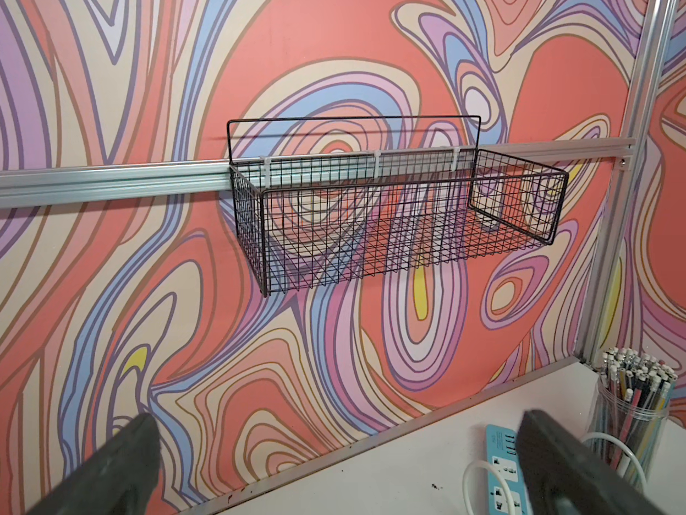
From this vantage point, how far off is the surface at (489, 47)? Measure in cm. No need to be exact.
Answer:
About 56 cm.
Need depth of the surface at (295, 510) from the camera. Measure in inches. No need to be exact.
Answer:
About 22 in.
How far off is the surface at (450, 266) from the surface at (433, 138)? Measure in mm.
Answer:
About 223 mm.
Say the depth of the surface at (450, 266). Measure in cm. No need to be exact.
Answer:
About 68 cm.
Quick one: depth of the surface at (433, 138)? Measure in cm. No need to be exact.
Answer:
About 58 cm.
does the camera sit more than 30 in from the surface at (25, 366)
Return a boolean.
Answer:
False
